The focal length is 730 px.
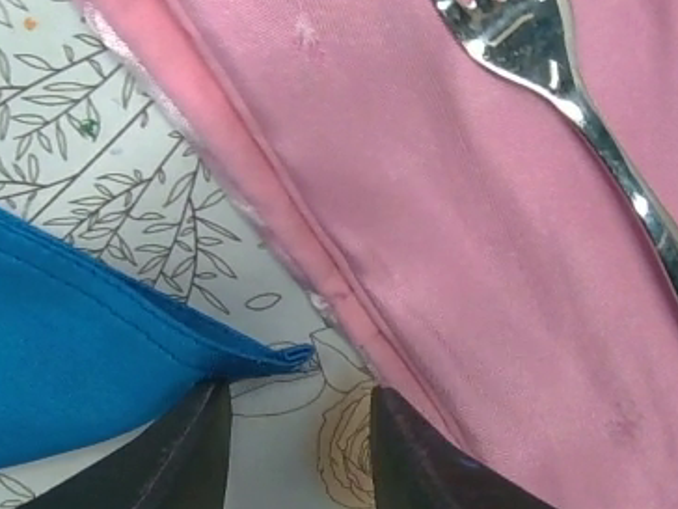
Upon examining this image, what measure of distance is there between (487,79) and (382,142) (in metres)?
0.025

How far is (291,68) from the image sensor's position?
0.135m

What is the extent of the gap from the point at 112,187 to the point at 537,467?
0.359ft

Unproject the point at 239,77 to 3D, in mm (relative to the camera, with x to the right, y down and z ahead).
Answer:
(-18, -32, 134)

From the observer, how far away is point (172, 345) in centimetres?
15.3

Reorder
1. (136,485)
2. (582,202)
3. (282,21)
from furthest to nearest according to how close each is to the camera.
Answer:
(582,202), (282,21), (136,485)

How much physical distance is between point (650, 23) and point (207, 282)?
10.3 centimetres

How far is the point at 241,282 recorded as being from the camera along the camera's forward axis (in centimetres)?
15.5

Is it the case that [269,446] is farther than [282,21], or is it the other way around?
[269,446]

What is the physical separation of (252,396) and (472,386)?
4.8 centimetres

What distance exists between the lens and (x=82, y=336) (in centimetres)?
14.9

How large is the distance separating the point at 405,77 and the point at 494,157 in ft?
0.079

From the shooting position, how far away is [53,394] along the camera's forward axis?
0.151 m

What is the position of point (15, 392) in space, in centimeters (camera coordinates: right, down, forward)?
(-6.9, 2.9, 15.0)

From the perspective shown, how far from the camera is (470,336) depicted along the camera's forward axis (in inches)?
6.01

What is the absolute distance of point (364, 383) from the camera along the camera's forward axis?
16.3 centimetres

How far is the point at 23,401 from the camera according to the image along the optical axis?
0.150 m

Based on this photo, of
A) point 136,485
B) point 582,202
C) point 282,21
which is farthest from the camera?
point 582,202

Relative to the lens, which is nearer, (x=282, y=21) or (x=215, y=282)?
(x=282, y=21)

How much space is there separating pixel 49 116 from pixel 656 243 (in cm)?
12.7

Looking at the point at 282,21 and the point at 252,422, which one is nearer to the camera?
the point at 282,21

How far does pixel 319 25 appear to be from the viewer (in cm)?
13.6

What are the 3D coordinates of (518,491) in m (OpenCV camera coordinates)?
(0.023, 0.030, 0.090)
